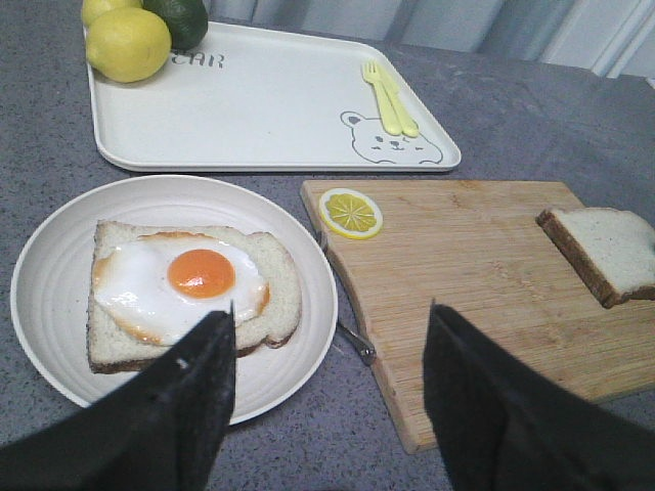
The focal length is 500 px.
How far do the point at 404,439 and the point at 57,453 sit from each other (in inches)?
11.11

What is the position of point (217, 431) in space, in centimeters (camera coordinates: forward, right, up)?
(10.1, -2.2, -4.2)

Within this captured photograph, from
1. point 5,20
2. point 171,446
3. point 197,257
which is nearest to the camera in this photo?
point 171,446

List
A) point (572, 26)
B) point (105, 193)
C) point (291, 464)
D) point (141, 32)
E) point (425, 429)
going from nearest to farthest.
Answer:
point (291, 464)
point (425, 429)
point (105, 193)
point (141, 32)
point (572, 26)

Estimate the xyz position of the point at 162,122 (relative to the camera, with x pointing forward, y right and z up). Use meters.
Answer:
(0.465, -0.153, 0.093)

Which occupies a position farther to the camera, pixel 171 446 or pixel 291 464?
pixel 291 464

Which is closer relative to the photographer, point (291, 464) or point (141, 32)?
point (291, 464)

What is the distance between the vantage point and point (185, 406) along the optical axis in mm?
84

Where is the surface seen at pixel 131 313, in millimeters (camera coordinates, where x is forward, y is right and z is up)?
(295, -115, -53)

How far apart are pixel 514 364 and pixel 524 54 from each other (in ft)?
3.108

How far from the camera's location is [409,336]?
14.09 inches

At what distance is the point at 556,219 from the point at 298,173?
255 millimetres

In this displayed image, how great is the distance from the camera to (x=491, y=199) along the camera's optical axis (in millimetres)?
514

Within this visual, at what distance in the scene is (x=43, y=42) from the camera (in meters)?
0.501

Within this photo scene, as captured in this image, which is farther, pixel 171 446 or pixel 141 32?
pixel 141 32

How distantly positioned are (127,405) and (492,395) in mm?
57

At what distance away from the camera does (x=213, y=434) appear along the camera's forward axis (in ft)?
0.323

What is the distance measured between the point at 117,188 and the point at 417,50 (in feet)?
1.878

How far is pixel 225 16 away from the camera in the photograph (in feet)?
2.217

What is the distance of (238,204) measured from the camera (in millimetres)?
396

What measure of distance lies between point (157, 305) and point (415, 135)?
378mm

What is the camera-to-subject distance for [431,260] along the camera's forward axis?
0.421m

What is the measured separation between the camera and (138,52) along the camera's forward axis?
0.460m
